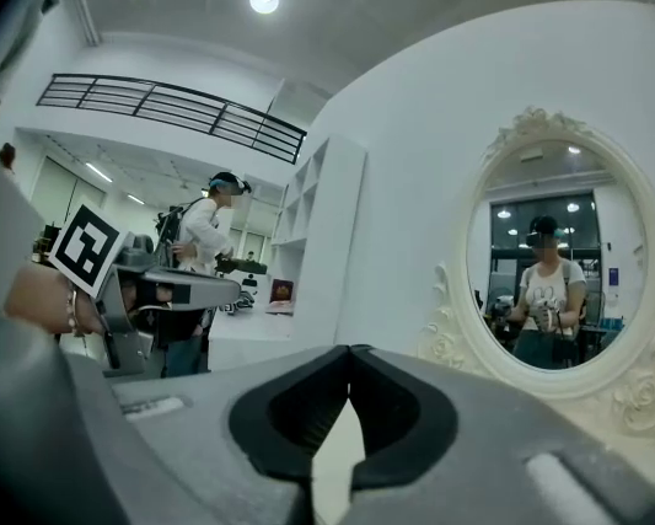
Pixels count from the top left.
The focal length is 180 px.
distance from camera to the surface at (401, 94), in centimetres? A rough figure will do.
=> 82 centimetres.
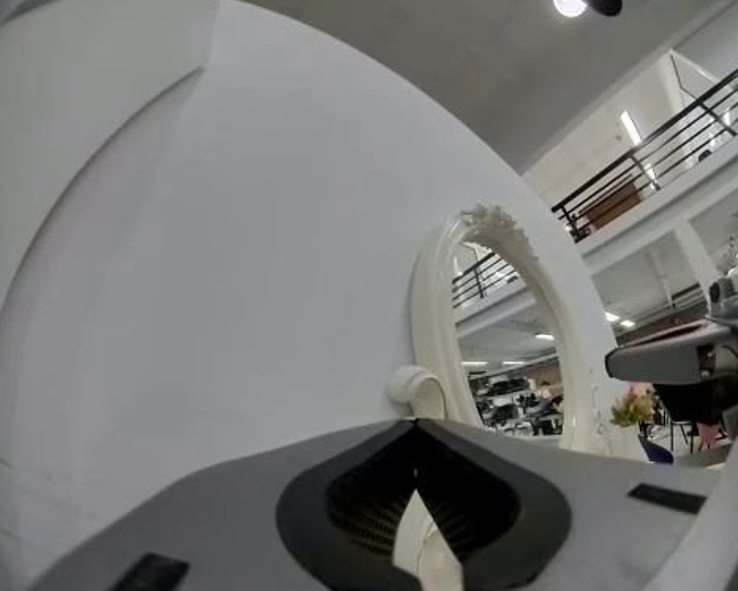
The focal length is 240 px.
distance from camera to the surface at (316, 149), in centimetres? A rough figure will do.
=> 46 centimetres.
